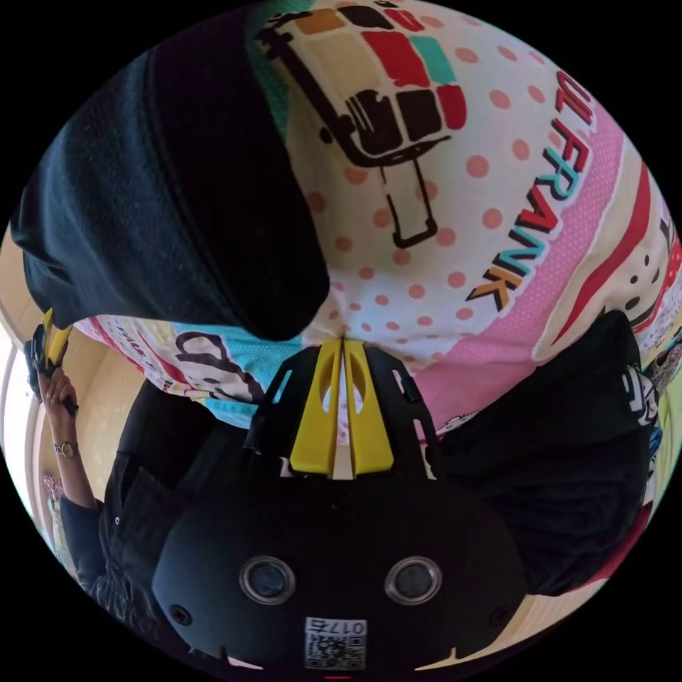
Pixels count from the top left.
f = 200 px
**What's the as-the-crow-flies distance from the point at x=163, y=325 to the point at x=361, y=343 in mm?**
154

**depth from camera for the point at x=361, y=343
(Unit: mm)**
116

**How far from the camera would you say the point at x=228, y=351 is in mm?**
145

